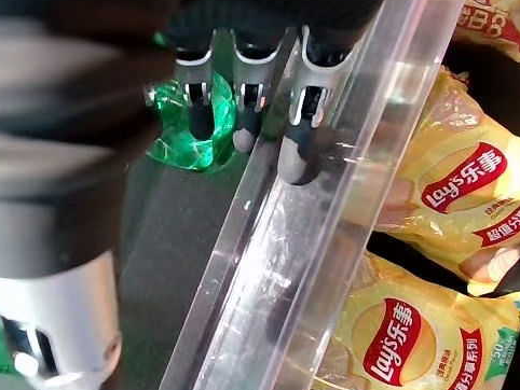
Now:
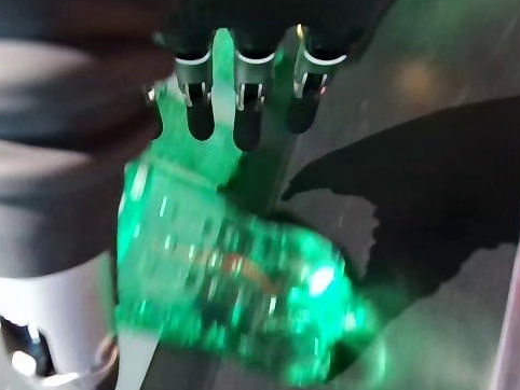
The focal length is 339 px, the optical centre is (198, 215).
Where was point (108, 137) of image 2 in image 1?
on the gripper
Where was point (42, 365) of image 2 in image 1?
on the gripper
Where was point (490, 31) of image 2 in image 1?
out of view
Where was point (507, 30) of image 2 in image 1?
out of view
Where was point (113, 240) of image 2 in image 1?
on the gripper
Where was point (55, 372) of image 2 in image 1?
on the gripper
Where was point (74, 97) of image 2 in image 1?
on the gripper
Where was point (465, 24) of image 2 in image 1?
out of view
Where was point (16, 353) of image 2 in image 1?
on the gripper
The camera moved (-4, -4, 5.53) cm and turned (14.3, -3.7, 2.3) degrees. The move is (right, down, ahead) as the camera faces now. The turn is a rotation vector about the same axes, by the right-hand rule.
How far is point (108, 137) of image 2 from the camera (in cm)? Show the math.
Match in image 1: it moves with the camera, so can't triangulate
Depth by eye ~ 5.4 cm
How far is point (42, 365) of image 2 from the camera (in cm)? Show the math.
Match in image 1: it moves with the camera, so can't triangulate
Depth by eye ~ 7.6 cm
